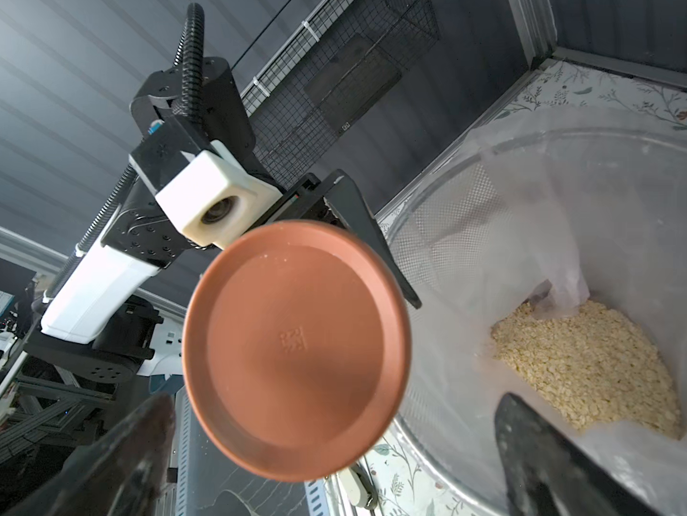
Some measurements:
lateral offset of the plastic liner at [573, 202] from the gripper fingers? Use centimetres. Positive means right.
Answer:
19.8
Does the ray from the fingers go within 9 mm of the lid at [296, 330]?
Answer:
no
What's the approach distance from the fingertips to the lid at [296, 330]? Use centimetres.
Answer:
1.4
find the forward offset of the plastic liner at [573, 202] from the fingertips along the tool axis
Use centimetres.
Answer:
19.2
